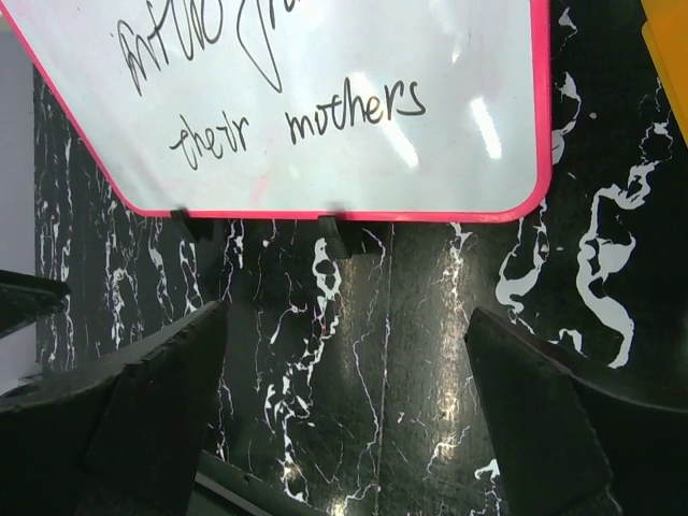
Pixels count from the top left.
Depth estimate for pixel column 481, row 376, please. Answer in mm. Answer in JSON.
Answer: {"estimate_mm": 135}
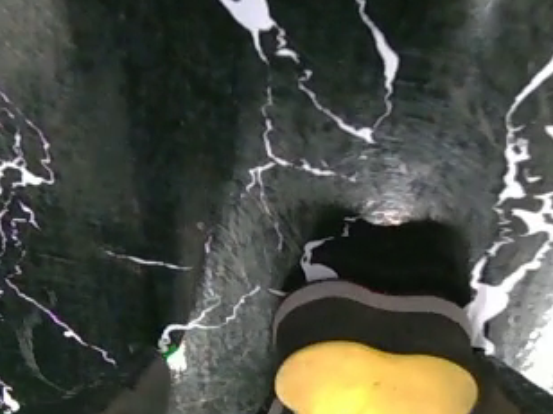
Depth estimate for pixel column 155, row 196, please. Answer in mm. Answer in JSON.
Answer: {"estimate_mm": 123}
